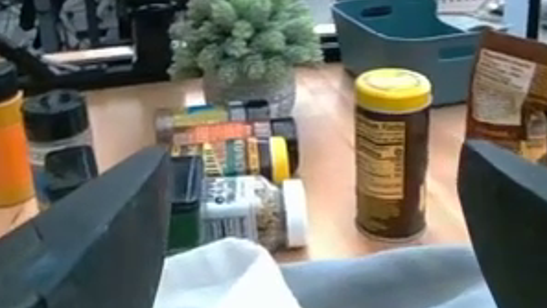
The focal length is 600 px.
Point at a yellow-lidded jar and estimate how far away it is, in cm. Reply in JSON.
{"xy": [395, 91], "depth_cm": 38.7}
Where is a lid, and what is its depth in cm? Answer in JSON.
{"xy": [56, 115], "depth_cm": 37.8}
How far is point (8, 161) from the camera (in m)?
0.47
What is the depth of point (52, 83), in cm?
73.8
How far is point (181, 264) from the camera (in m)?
0.20
